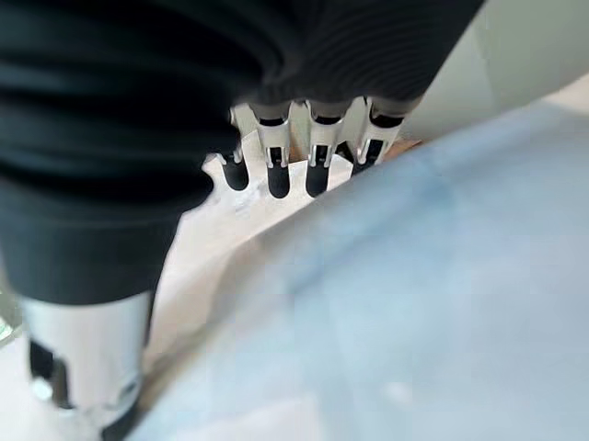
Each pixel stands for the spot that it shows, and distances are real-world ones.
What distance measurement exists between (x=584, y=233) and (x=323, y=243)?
4.37 inches

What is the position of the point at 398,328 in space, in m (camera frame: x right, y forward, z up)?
(0.047, 0.116, -0.037)

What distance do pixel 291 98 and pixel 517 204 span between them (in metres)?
0.122

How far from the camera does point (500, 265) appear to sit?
4.78 inches

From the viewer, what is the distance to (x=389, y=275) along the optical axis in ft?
0.427

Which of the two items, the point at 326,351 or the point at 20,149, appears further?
the point at 326,351

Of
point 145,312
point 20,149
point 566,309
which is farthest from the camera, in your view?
point 566,309

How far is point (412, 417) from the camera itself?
0.317 ft

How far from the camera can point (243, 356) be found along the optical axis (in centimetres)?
10.8

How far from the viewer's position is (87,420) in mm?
80

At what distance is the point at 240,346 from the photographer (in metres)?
0.110

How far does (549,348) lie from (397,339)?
4.9 centimetres

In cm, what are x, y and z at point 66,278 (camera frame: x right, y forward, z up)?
(-4.5, 6.1, -0.9)

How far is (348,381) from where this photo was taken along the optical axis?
10.3 cm

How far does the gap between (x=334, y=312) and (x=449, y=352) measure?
0.140ft

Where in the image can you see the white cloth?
(414,304)

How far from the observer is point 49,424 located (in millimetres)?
94
